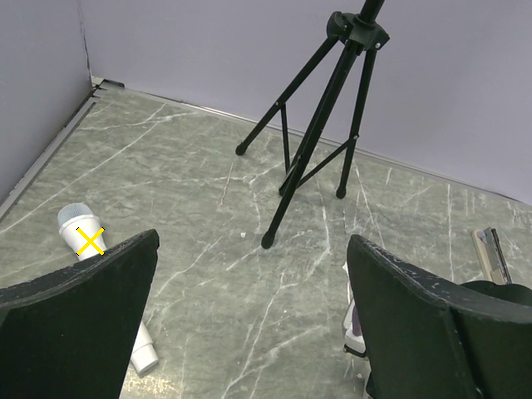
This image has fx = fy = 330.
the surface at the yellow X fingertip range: 13.4 inches.
